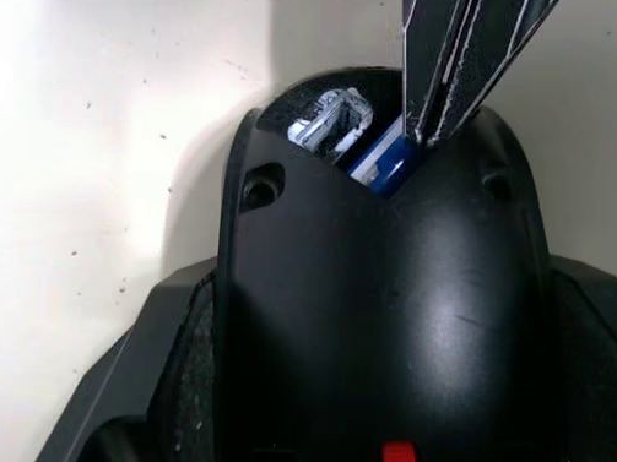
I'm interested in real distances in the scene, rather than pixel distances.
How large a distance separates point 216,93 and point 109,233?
0.138 feet

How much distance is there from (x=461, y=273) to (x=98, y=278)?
0.077m

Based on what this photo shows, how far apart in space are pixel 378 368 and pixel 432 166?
35 mm

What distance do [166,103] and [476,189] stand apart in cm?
7.8

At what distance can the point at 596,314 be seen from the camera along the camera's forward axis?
0.067 m

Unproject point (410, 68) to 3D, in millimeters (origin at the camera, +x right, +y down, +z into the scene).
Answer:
(18, -29, 85)

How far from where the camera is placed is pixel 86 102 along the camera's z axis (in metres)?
0.120

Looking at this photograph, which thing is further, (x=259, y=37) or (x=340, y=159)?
(x=259, y=37)

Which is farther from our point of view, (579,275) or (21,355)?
(21,355)

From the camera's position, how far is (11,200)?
114mm

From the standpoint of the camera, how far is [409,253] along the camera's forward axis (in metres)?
0.079

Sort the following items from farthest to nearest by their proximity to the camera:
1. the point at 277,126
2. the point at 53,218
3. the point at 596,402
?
the point at 53,218
the point at 277,126
the point at 596,402

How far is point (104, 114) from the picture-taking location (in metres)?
0.119

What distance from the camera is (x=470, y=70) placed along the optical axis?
0.080m

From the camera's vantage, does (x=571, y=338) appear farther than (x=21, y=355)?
No

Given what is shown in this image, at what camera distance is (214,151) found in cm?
11.6

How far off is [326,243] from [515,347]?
0.034m

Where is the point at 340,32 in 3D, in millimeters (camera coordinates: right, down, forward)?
(8, -52, 124)

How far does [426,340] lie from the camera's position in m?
0.076

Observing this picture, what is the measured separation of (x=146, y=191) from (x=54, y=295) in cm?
3.0

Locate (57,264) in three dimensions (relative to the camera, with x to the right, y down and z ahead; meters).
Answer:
(-0.056, 0.007, 0.109)

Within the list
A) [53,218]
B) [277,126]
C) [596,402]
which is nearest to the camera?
[596,402]

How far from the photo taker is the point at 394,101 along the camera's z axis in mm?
84
